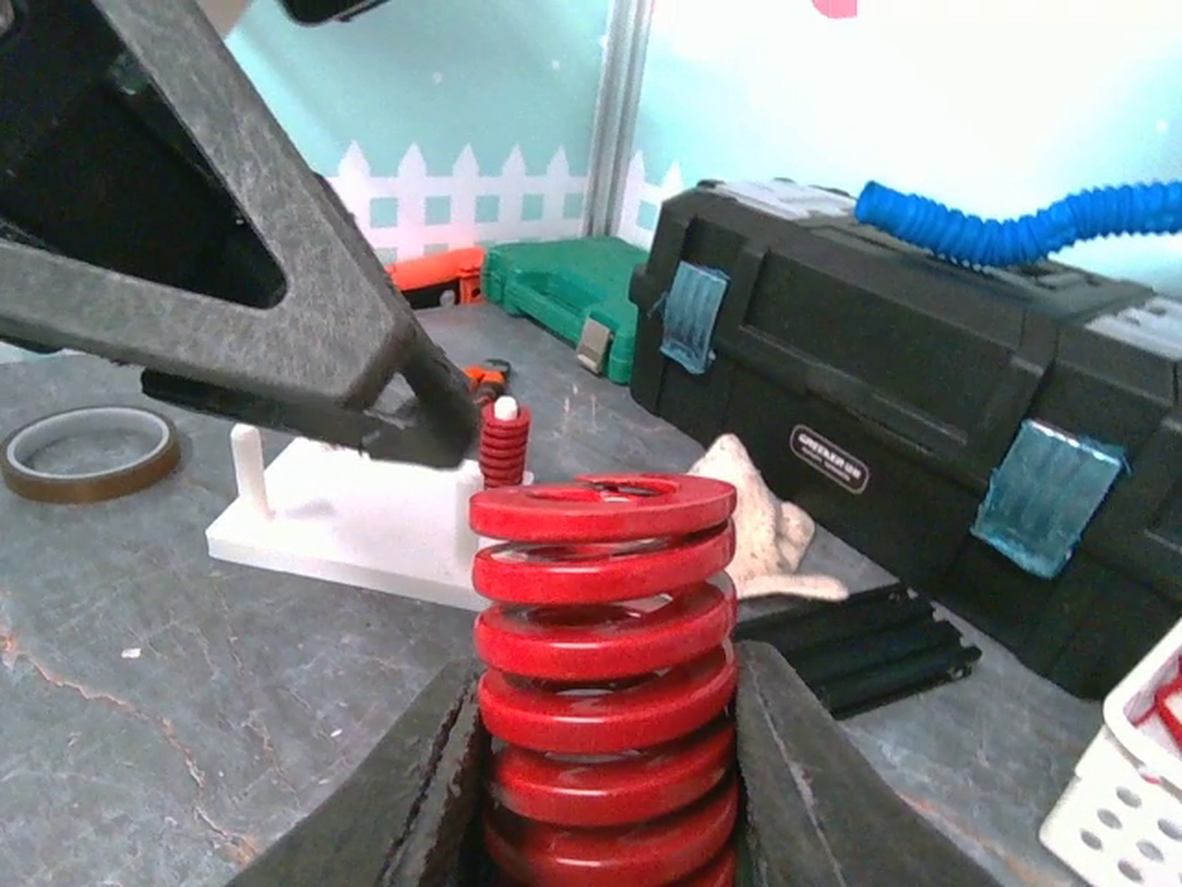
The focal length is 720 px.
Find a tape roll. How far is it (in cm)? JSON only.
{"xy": [117, 481], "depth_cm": 41.1}
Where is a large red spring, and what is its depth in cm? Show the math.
Pixel: (604, 629)
Opposite edges: (481, 684), (736, 679)
Span in pixels = √((736 - 481)² + (684 - 679)²) = 255 px
Real span ≈ 2.8 cm
Depth = focal length × real span / span in pixels = 720 × 2.8 / 255 = 7.9 cm
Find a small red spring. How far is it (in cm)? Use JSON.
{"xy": [503, 433], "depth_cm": 42.2}
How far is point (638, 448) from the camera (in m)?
0.54
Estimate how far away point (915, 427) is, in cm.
39.9
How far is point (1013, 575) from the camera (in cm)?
38.5
